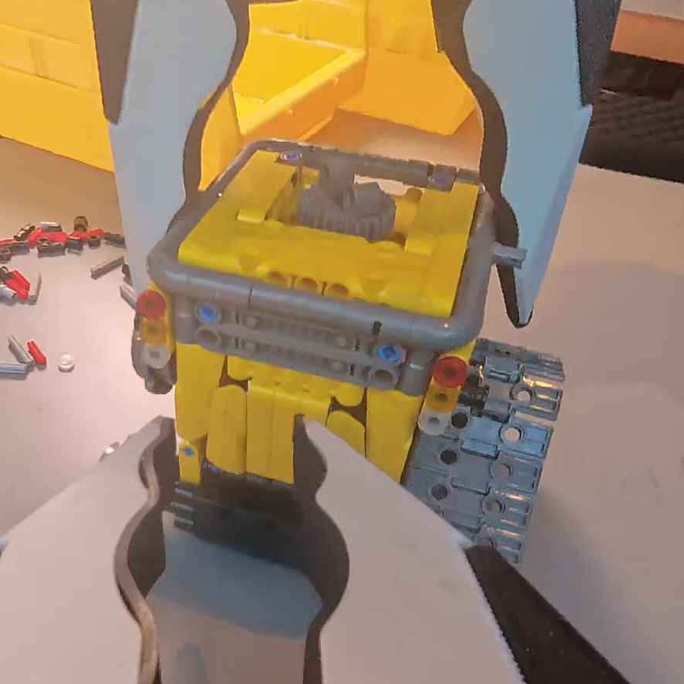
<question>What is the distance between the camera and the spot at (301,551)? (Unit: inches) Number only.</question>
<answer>8.2</answer>
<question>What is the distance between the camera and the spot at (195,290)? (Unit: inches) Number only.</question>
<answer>6.3</answer>
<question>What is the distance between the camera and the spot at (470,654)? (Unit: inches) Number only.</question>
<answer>2.9</answer>
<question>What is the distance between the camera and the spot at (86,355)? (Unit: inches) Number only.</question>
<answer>11.8</answer>
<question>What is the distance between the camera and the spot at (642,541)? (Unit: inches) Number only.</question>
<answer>10.3</answer>
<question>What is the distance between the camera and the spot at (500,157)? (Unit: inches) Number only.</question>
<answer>7.5</answer>
